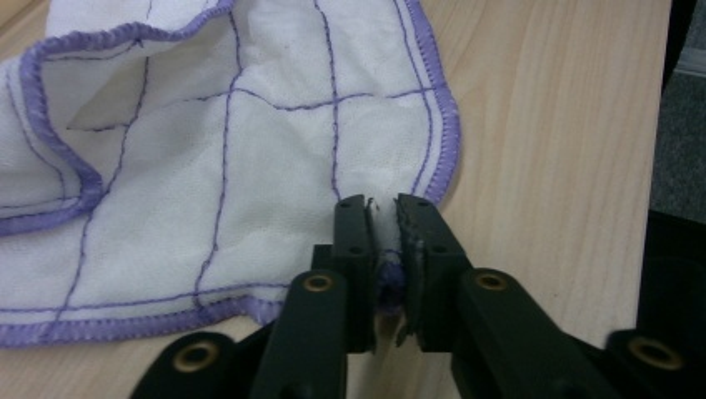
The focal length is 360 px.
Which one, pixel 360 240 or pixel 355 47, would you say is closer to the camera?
pixel 360 240

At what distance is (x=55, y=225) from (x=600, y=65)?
0.647ft

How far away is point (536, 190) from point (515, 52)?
64 millimetres

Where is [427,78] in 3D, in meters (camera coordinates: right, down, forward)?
(0.027, -0.044, 0.131)

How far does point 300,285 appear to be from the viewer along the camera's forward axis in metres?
0.068

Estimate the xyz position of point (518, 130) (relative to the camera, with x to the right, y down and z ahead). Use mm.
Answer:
(59, -25, 129)

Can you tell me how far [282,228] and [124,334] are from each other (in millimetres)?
46

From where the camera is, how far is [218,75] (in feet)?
0.466

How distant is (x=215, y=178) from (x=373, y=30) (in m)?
0.089

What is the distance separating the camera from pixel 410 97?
0.404 ft

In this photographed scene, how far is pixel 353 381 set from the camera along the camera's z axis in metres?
0.098

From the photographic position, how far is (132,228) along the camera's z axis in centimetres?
10.4

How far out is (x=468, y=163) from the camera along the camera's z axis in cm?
12.5

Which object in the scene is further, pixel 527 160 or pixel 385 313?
pixel 527 160

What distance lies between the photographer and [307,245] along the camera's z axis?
9.7 cm

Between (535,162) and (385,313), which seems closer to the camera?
(385,313)

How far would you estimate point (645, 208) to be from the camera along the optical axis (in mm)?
112
